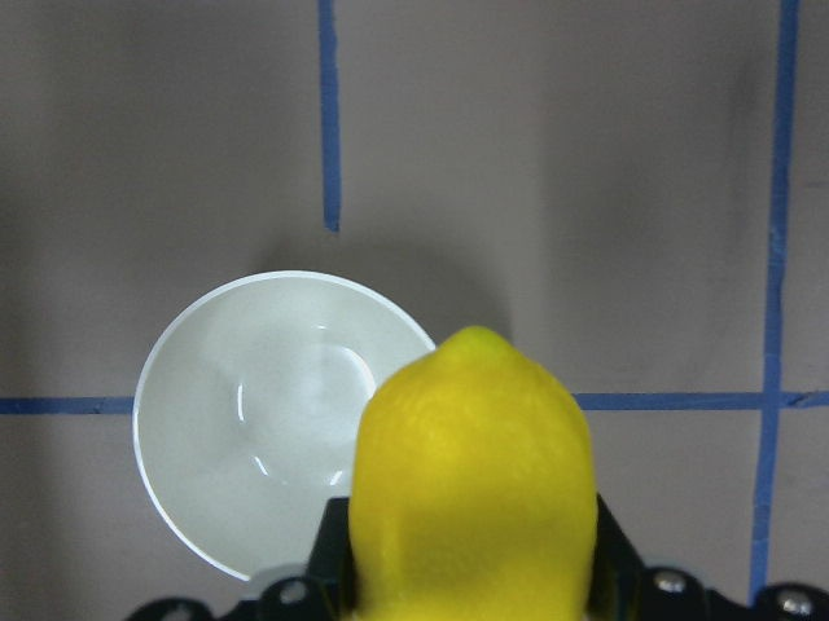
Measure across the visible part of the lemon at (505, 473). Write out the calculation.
True span: about 5.2 cm
Endpoints: (354, 473), (593, 473)
Apparent span = 593 - 354 = 239 px
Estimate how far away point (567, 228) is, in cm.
32.7
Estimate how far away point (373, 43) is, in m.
0.315
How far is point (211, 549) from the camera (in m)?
0.287
